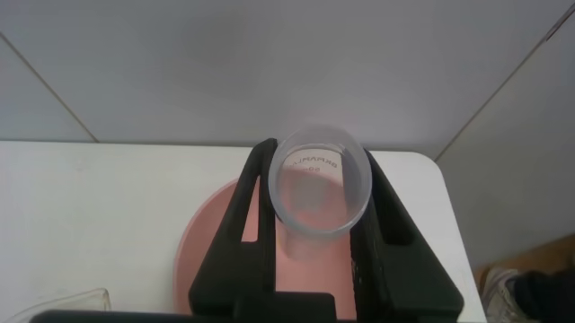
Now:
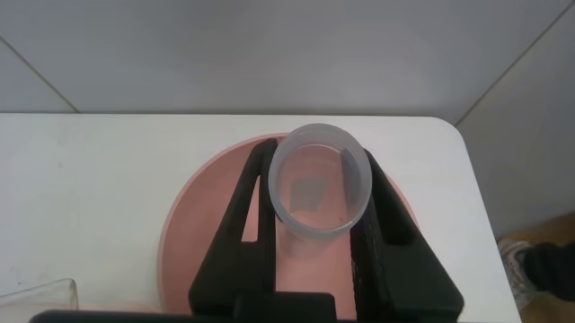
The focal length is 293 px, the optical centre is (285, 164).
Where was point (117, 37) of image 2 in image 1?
[143, 81]
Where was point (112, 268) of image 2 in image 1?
[126, 284]
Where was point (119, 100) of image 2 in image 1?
[136, 132]
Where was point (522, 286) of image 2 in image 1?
[513, 315]
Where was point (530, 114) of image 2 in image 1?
[500, 150]
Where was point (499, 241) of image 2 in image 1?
[490, 269]
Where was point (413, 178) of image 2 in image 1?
hidden
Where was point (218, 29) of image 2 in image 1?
[229, 77]
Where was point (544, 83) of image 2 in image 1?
[508, 125]
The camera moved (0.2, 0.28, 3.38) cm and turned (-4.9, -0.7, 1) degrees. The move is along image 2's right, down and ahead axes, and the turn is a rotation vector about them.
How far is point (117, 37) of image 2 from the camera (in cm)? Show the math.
Same point in image 1: (143, 81)
Lens distortion: small
Without the rotation = (143, 81) rotated by (4.9, 0.7, -1) degrees = (142, 56)
Parallax in x = 142 - 117 = 25 px
Pixels from centre = 142 - 285 = -143 px
Depth = (focal length * move right - pixels from centre * move ahead) / parallax = (293 * 0.2 - (-143) * 3.38) / 25 = (58.6 - (-483.34)) / 25 = 541.94 / 25 = 21.7 cm
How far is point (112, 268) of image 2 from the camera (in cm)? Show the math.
Same point in image 1: (126, 284)
Lens distortion: small
Without the rotation = (126, 284) rotated by (4.9, 0.7, -1) degrees = (137, 258)
Parallax in x = 137 - 112 = 25 px
Pixels from centre = 137 - 285 = -148 px
Depth = (focal length * move right - pixels from centre * move ahead) / parallax = (293 * 0.2 - (-148) * 3.38) / 25 = (58.6 - (-500.24)) / 25 = 558.84 / 25 = 22.4 cm
